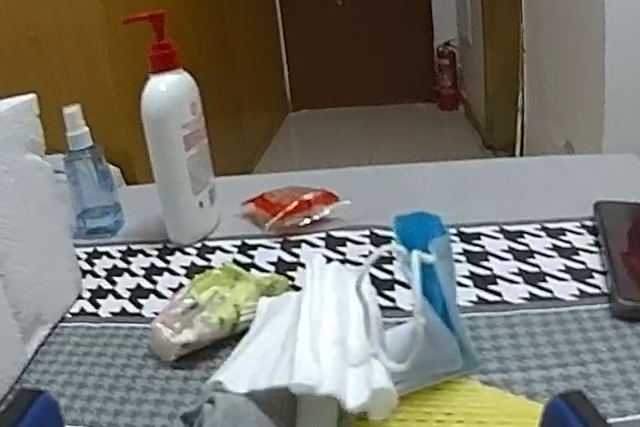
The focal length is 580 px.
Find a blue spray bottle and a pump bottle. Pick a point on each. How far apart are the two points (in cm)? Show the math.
Blue spray bottle: at (91, 182), depth ≈ 52.2 cm
Pump bottle: at (180, 144), depth ≈ 46.4 cm
Gap across the image ≈ 10.3 cm
Depth gap = 52.2 − 46.4 = 5.8 cm
Total distance = √(gap across the image² + depth gap²) = √(10.3² + 5.8²) = 11.8 cm
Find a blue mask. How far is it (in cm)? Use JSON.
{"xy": [431, 285], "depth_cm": 25.0}
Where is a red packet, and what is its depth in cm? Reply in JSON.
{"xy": [295, 205], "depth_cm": 48.5}
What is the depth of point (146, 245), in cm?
50.5
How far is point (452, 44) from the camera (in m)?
3.672
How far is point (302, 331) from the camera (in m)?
0.262
